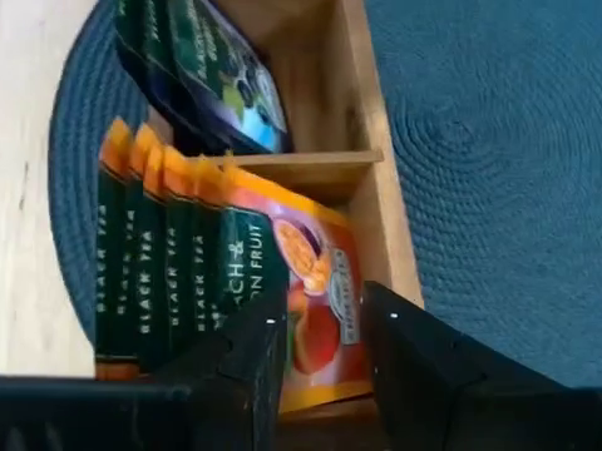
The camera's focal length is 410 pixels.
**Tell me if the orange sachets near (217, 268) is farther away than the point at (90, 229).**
Nope.

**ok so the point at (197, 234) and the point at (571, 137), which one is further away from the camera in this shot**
point at (571, 137)

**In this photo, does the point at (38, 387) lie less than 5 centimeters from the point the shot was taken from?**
Yep.

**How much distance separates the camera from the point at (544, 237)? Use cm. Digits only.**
19.0

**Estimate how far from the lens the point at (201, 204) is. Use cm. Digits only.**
10.5

